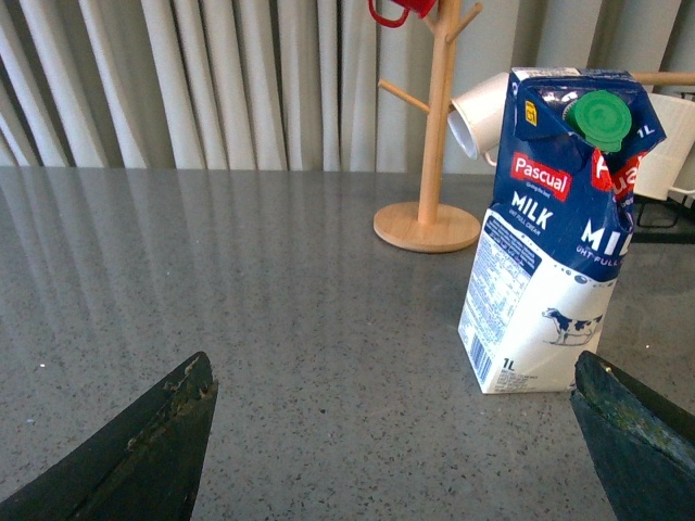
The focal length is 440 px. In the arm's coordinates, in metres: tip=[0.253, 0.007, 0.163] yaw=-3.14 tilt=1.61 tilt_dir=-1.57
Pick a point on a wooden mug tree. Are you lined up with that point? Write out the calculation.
Wooden mug tree: at (430, 223)
Going straight down, the gripper lands: below the picture
Error right in the picture: about 0.094 m
Error up in the picture: about 0.404 m
Picture right, in the arm's axes = (cos(yaw), sin(yaw)) = (cos(-3.14), sin(-3.14)) = (-1.000, -0.002)
Picture up, in the arm's axes = (-sin(yaw), cos(yaw)) = (0.002, -1.000)
Move = error right * picture right + error up * picture up = 0.094 * (-1.000, -0.002) + 0.404 * (0.002, -1.000) = (-0.093, -0.404) m
New position = tip + move = (0.253, 0.007) + (-0.093, -0.404) = (0.160, -0.397) m
Distance to move = sqrt((-0.093)^2 + (-0.404)^2) = 0.415 m
Lined up (within 0.02 m)? 0.415 >= 0.02, so no
